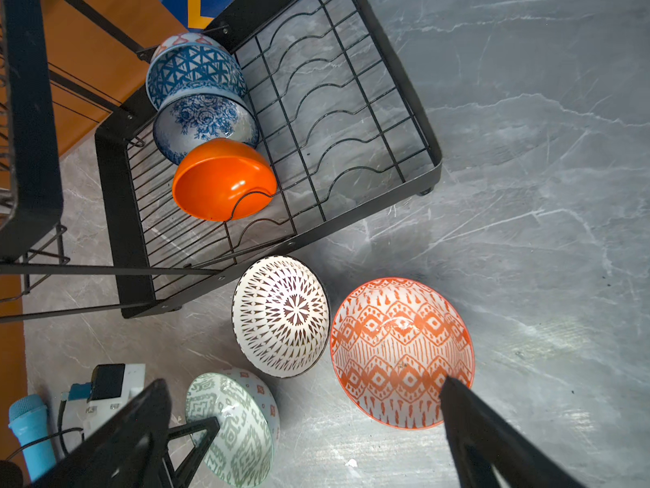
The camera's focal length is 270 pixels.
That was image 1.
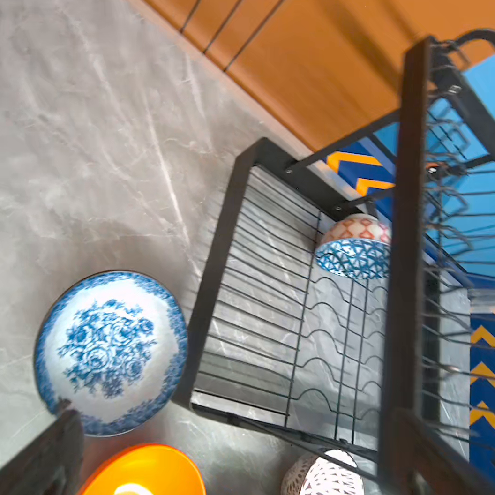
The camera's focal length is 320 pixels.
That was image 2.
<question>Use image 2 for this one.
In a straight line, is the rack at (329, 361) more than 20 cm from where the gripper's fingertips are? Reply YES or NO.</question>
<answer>YES</answer>
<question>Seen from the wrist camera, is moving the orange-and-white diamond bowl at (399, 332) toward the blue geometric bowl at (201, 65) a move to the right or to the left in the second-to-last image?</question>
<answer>Left</answer>
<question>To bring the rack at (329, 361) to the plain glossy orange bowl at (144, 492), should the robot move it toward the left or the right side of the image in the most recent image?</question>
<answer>Left</answer>
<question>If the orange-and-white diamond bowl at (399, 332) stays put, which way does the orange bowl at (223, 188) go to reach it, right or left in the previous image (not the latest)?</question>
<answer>Right</answer>
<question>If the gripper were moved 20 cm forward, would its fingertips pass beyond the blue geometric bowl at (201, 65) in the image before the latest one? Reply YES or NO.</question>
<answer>NO</answer>
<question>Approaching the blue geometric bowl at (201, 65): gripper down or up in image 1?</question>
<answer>Up</answer>
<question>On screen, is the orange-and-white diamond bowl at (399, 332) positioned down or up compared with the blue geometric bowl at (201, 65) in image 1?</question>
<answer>Down</answer>
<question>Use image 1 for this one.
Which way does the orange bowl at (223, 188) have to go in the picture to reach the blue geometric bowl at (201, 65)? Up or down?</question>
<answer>Up</answer>
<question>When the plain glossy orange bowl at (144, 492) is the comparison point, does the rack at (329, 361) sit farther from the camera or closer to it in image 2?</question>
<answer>Farther</answer>
